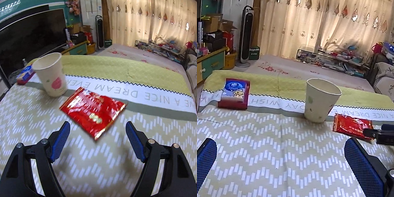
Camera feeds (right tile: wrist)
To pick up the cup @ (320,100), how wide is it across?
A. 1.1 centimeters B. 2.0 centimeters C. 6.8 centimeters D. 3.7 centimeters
C
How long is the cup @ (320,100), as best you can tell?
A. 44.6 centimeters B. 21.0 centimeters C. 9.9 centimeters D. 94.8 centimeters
C
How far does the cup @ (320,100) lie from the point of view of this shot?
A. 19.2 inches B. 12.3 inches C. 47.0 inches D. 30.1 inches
B
